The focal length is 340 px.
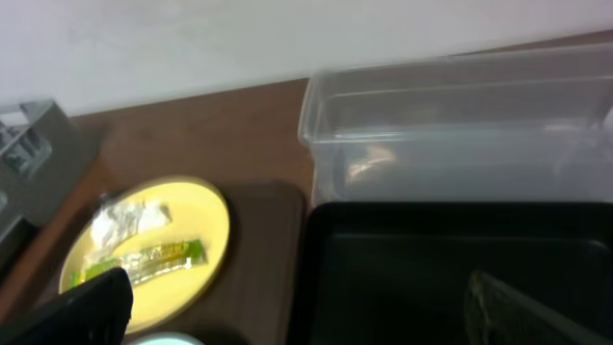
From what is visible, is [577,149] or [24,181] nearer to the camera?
[577,149]

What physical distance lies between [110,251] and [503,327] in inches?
15.39

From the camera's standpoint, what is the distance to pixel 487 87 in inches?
14.63

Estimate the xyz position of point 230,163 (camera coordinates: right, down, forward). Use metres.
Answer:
(-0.105, -0.012, 0.460)

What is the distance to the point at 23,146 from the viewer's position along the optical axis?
1.382 feet

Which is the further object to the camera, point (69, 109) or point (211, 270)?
point (69, 109)

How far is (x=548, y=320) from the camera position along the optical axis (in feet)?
0.224

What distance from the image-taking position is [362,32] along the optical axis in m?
0.540

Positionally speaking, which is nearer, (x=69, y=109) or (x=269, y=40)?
(x=269, y=40)

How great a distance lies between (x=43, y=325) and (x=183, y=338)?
0.211 meters

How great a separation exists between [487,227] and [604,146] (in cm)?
17.7

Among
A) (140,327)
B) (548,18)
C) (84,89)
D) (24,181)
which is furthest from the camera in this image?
(84,89)

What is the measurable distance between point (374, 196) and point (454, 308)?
5.18 inches

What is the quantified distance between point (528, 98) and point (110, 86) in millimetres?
652

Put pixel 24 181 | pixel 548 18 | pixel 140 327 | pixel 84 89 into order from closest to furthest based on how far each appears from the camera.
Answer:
pixel 140 327 → pixel 24 181 → pixel 548 18 → pixel 84 89

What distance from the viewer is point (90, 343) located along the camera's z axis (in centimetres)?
7.6

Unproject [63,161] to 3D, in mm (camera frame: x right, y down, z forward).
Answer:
(-356, -16, 476)

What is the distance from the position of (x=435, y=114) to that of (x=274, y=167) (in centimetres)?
20.7

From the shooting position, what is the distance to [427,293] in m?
0.288

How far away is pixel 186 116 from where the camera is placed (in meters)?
0.569

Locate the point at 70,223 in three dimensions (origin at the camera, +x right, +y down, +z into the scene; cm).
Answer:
(-30.4, 6.6, 41.7)

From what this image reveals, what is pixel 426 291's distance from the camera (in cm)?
28.9

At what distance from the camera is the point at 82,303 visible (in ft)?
0.245
